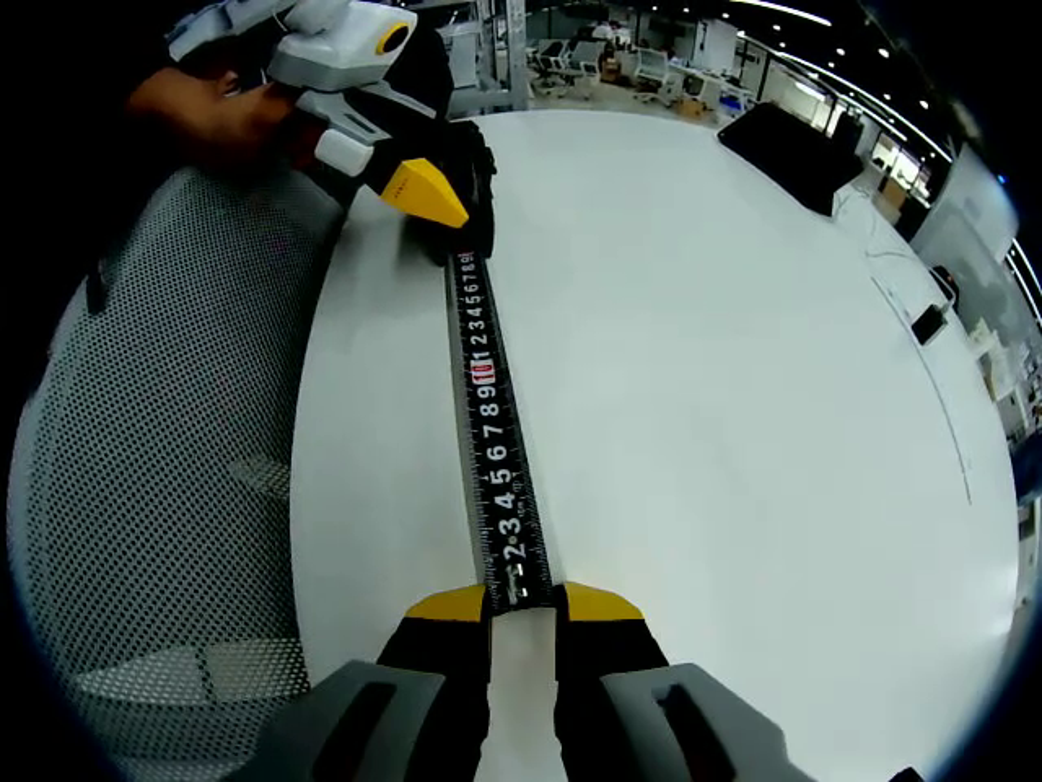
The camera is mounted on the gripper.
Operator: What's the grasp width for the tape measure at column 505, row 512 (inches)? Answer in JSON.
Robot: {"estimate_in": 1}
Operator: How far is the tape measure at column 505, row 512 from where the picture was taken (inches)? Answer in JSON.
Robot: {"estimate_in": 5}
